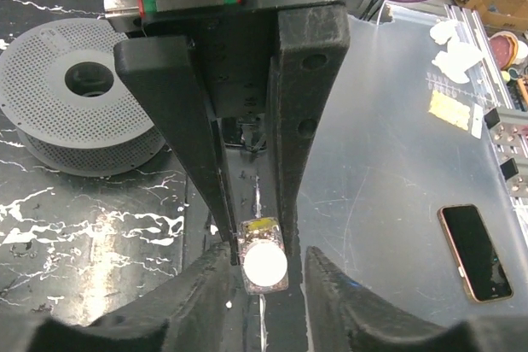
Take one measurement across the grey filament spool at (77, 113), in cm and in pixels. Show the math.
True span ≈ 19.9 cm
Edge pixels: (44, 23), (100, 175)
Span in the image = √((100 − 44)² + (175 − 23)²) = 162 px
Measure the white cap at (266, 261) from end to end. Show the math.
True span ≈ 1.6 cm
Edge pixels: (260, 286), (271, 241)
Span in the image = √((271 − 260)² + (286 − 241)²) = 46 px
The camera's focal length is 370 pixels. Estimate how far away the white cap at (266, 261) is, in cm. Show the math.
Depth = focal length × true span ÷ span in the image = 370 × 1.6 ÷ 46 = 12.9 cm
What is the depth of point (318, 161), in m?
0.554
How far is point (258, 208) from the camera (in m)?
0.500
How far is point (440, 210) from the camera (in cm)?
56.6
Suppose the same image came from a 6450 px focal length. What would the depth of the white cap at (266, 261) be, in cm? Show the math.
Depth = focal length × true span ÷ span in the image = 6450 × 1.6 ÷ 46 = 224.3 cm
